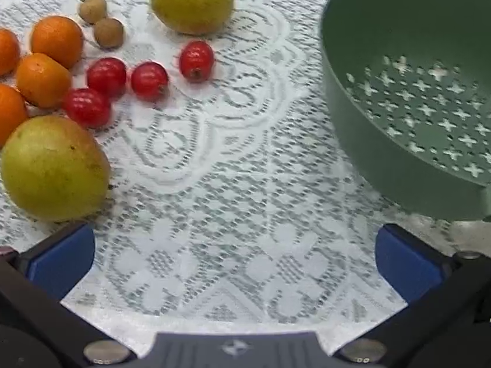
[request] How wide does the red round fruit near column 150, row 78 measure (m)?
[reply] Around 0.028 m, I'd say.
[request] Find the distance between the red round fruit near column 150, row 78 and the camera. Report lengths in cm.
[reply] The red round fruit near column 150, row 78 sits about 30.7 cm away.
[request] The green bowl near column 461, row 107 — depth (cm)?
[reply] Around 31.7 cm.
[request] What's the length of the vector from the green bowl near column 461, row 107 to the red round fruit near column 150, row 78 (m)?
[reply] Roughly 0.242 m in a straight line.
